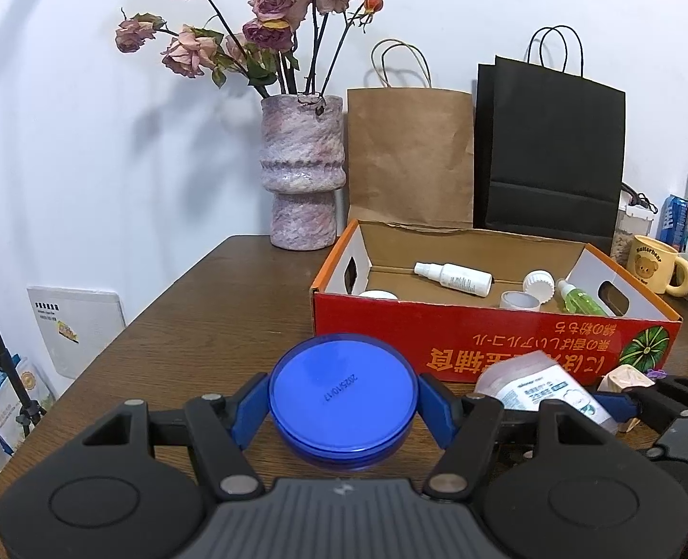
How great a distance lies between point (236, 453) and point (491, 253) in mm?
434

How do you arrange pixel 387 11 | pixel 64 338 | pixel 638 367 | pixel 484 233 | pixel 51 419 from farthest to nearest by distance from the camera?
1. pixel 64 338
2. pixel 387 11
3. pixel 484 233
4. pixel 638 367
5. pixel 51 419

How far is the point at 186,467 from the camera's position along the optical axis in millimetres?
179

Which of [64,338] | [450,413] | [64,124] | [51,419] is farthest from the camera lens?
[64,338]

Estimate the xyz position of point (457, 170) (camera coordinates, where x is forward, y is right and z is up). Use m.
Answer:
(0.525, 0.178, 0.173)

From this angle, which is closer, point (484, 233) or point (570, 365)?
point (570, 365)

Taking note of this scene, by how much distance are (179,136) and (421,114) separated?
449 millimetres

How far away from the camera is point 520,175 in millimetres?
476

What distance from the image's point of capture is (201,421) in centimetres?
8.4

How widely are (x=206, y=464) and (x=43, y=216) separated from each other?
1007 mm

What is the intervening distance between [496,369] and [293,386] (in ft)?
0.439

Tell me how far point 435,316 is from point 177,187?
1.979ft

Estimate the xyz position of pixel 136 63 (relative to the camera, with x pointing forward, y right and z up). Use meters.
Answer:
(0.541, -0.425, 0.449)

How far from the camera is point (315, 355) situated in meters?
0.157

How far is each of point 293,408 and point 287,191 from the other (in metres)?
0.412

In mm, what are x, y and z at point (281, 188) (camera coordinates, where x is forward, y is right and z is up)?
(501, -91, 132)

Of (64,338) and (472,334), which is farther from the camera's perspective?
(64,338)

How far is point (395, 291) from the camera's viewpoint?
1.365 ft

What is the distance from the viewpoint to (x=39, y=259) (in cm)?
73.3

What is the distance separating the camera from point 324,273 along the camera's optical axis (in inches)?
10.88

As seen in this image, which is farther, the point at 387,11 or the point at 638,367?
the point at 387,11

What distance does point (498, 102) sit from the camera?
442 mm

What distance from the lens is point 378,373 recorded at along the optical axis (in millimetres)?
148
